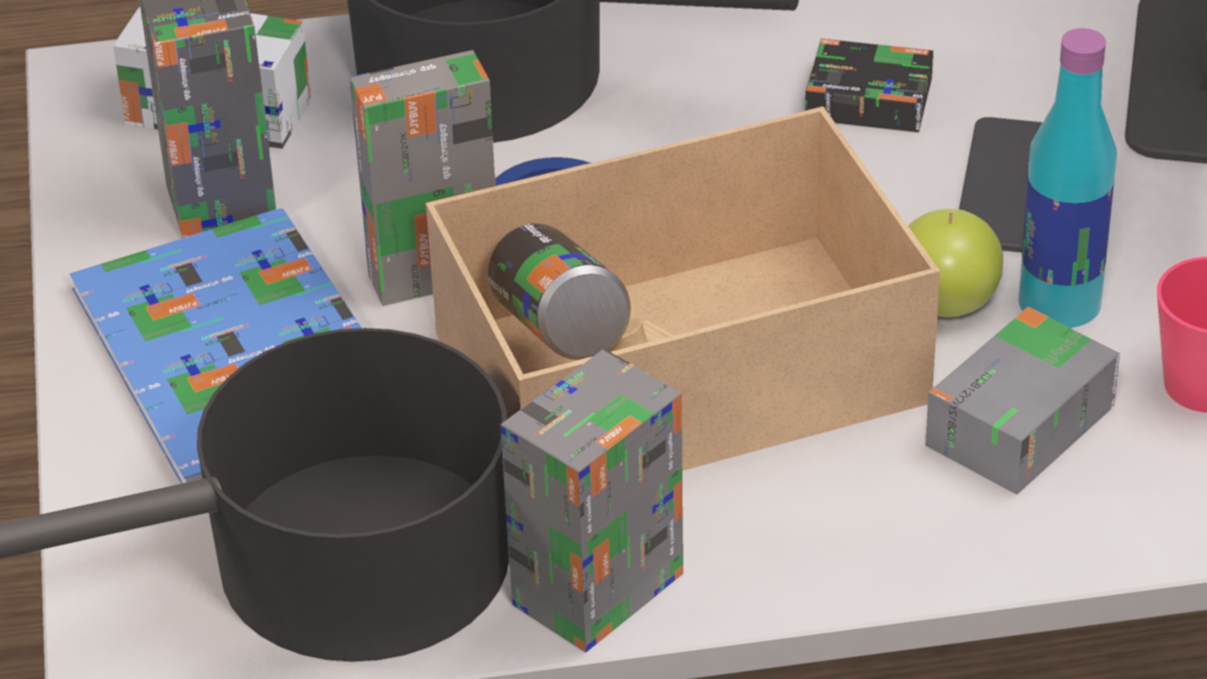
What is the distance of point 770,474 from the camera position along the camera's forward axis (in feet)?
7.053

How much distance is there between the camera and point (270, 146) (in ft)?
8.012

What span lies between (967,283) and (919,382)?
0.089 meters

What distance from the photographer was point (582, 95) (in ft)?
8.095

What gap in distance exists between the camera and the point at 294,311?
2270mm

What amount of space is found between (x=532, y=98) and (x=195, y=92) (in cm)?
28.3

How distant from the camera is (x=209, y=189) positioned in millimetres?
2334

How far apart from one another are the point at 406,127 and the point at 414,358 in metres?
0.187

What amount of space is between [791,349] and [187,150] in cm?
49.2

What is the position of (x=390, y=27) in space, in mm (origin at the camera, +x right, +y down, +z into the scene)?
(-161, -237, 2389)

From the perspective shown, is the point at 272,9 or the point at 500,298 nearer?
the point at 500,298

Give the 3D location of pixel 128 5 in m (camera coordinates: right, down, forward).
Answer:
(-0.607, -0.426, 4.018)

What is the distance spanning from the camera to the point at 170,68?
2256 millimetres

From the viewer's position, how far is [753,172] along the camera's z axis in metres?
2.275

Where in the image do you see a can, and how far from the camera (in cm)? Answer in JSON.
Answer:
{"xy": [559, 291], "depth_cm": 209.2}

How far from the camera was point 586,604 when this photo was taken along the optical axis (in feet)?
6.559

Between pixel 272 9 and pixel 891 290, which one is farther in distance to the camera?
pixel 272 9
